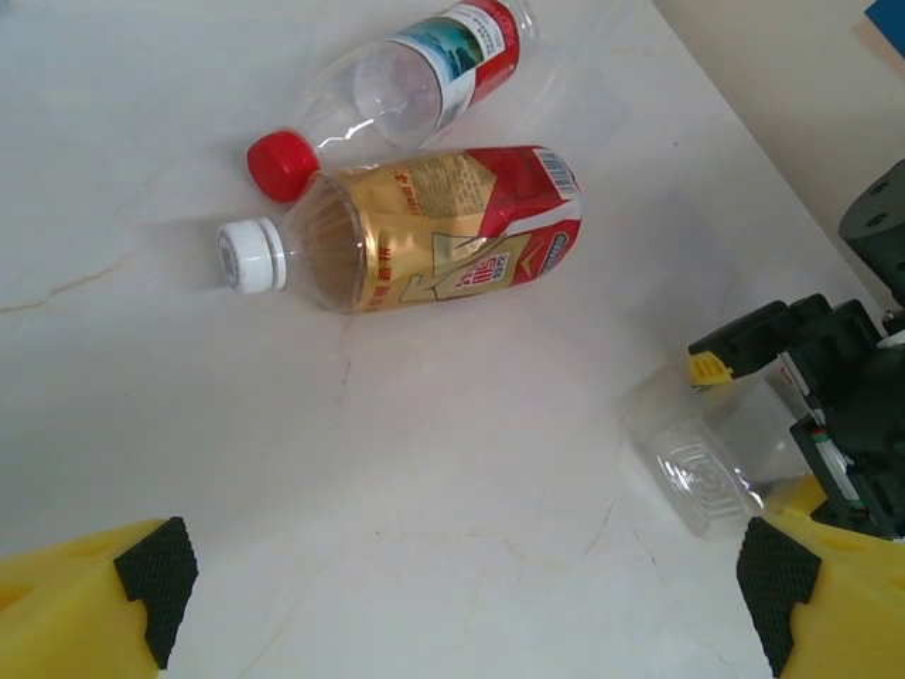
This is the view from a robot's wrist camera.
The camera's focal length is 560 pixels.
Compared with the fingertips, the white cap @ (250, 258) sits off to the side by 82 mm left.
For a straight-on approach to the red label @ (495, 43), shift the end effector 22 mm right and 88 mm up.
From the fingertips, the distance to the white label @ (832, 456) comes to 242 mm.
